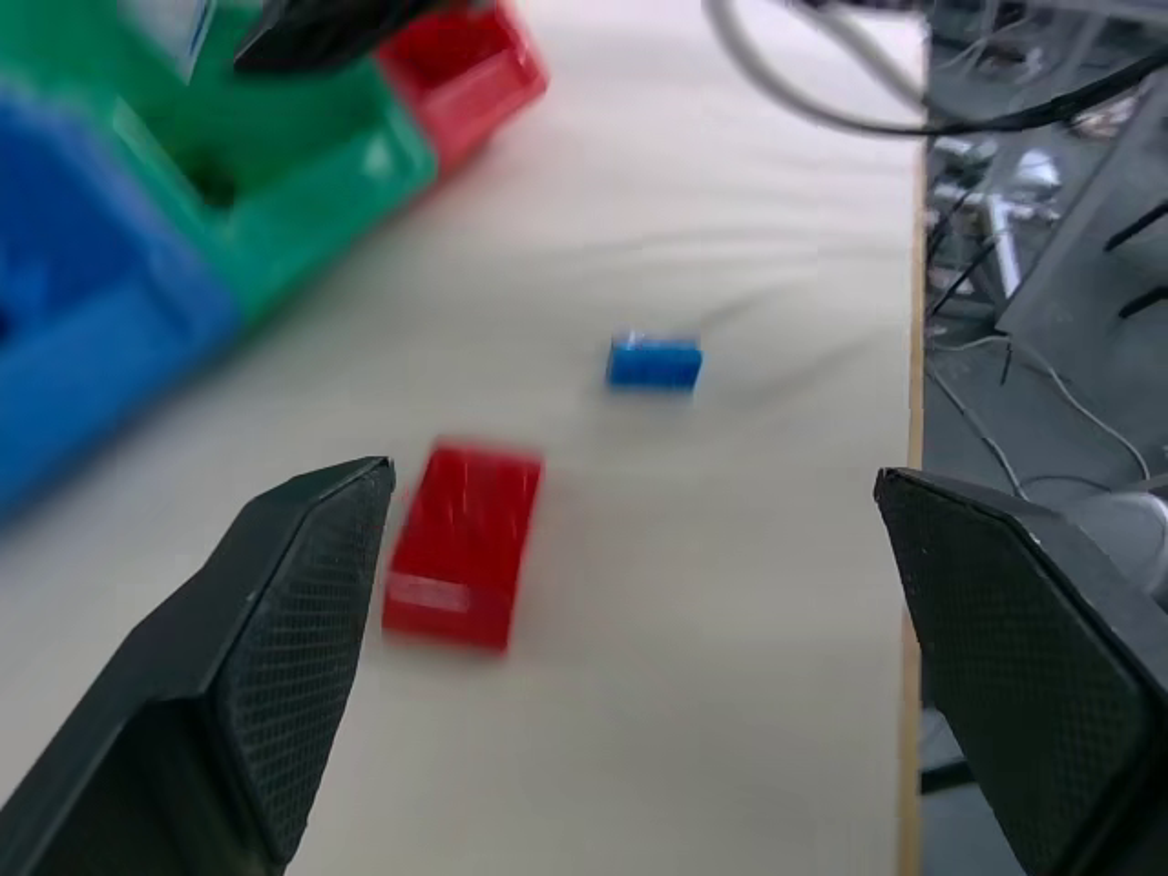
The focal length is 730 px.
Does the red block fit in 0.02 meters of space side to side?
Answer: nope
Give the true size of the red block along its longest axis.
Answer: 0.052 meters
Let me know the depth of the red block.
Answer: 0.181 meters
